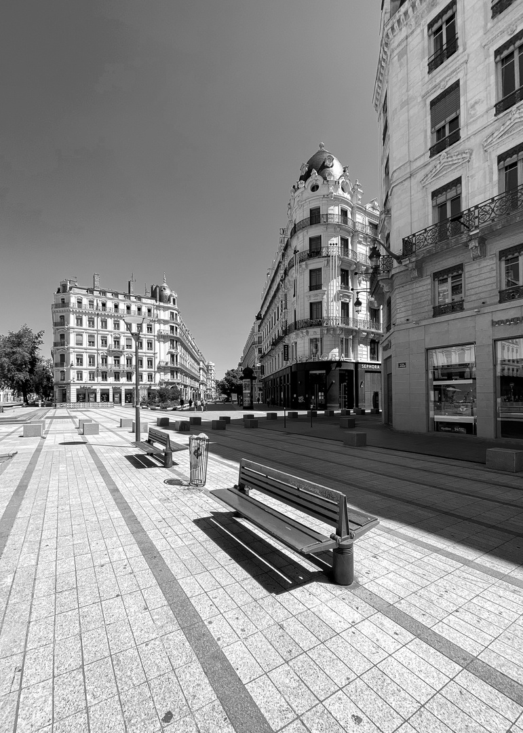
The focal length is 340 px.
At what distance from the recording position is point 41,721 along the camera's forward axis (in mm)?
2137

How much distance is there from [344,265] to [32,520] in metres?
37.2

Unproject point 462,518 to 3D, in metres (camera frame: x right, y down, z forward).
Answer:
(3.35, 2.53, 5.61)

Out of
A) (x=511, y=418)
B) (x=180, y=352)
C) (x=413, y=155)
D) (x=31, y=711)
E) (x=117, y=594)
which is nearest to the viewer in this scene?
(x=31, y=711)

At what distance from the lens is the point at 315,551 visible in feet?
11.1

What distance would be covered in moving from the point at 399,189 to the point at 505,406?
38.9ft

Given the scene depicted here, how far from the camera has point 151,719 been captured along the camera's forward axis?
2.16 metres

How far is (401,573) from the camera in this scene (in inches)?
154

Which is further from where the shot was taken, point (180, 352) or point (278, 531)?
point (180, 352)

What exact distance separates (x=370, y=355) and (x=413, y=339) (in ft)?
73.7

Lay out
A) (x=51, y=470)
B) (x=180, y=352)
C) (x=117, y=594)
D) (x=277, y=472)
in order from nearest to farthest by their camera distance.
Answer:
(x=117, y=594) < (x=277, y=472) < (x=51, y=470) < (x=180, y=352)

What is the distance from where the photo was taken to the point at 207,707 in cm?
224

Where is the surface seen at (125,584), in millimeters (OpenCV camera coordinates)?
(-1495, 2396, 3699)

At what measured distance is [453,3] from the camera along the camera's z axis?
50.6ft

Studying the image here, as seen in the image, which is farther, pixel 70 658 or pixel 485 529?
pixel 485 529

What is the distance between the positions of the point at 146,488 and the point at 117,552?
9.64 feet

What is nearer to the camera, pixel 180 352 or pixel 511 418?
pixel 511 418

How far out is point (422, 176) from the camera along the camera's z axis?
1633 centimetres

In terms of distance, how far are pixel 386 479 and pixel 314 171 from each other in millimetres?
39333

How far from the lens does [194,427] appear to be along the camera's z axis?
20422mm

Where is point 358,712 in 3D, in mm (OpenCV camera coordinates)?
(633, 2256, 2191)

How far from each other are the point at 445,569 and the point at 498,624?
96 cm

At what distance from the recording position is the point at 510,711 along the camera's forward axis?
2.22 meters
